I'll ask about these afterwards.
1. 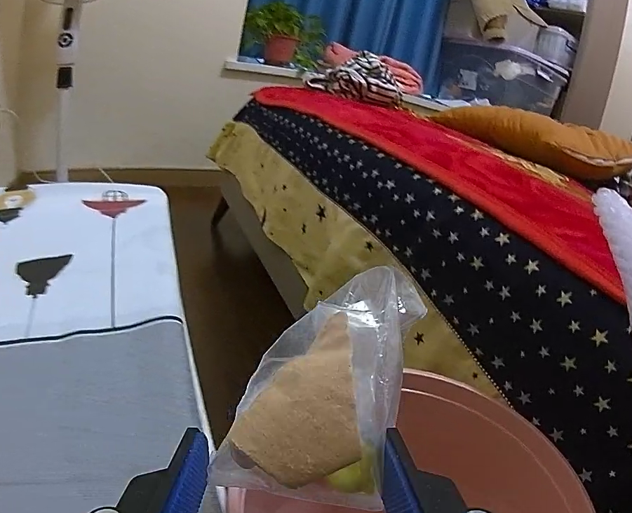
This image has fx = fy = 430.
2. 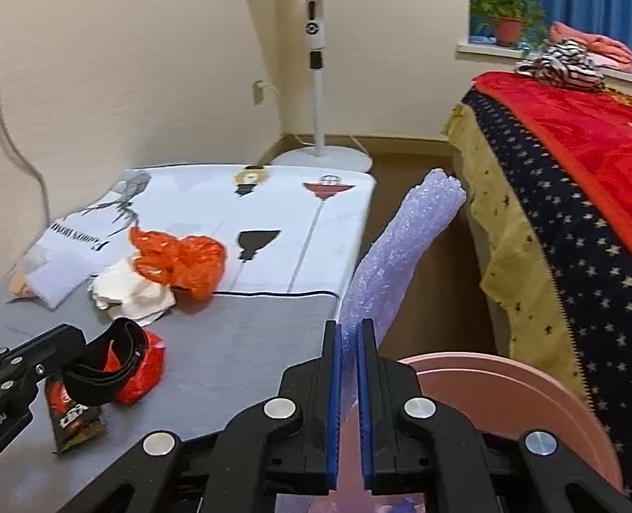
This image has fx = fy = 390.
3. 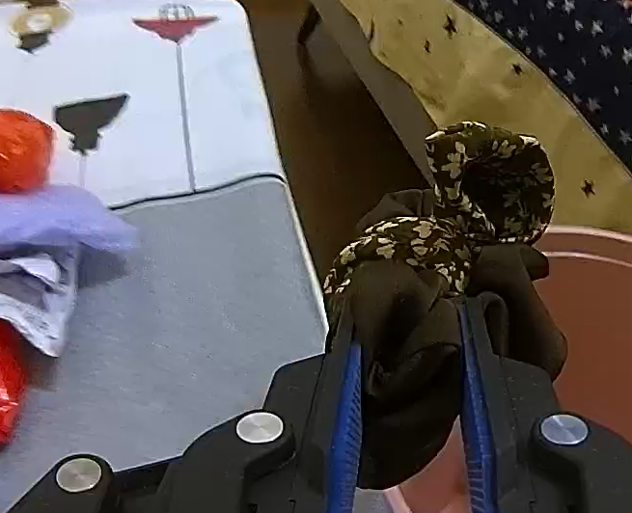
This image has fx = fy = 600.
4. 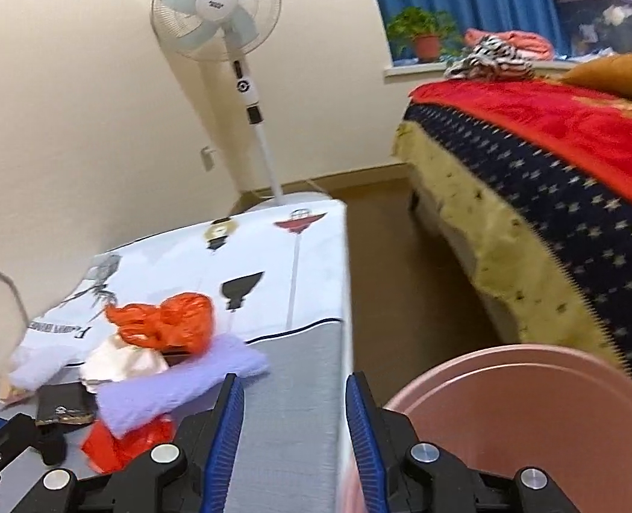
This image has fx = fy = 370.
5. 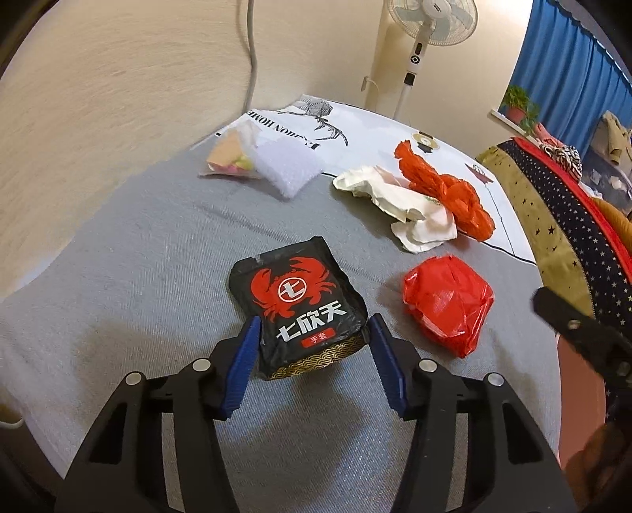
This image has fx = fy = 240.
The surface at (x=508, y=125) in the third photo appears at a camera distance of 49.8 cm.
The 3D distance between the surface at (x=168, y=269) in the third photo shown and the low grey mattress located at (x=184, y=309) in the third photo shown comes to 2.7 cm.
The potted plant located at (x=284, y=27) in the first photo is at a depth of 163.1 cm.
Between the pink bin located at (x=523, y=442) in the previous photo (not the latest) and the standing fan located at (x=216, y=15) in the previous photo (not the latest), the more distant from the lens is the standing fan.
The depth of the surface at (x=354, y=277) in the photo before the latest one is 108.6 cm.
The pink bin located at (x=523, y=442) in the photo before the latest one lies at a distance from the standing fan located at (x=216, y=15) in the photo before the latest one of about 131.4 cm.
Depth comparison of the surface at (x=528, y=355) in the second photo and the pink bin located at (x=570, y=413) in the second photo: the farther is the surface at (x=528, y=355) in the second photo.
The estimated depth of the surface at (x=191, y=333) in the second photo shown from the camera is 36.4 cm.
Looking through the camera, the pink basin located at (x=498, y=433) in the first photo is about 30.2 cm away.
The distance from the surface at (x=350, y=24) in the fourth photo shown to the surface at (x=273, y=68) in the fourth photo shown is 37.3 cm.
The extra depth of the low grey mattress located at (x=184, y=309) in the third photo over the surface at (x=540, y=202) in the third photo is 12.9 cm.
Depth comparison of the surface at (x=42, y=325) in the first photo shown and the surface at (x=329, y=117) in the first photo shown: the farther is the surface at (x=329, y=117) in the first photo shown.
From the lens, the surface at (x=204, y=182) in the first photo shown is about 164.6 cm away.
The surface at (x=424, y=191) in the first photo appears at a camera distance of 43.3 cm.
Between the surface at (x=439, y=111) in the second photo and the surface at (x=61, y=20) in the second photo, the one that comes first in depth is the surface at (x=61, y=20) in the second photo.
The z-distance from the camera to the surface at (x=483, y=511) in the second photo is 5.1 cm.
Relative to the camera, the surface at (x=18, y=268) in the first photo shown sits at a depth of 32.6 cm.
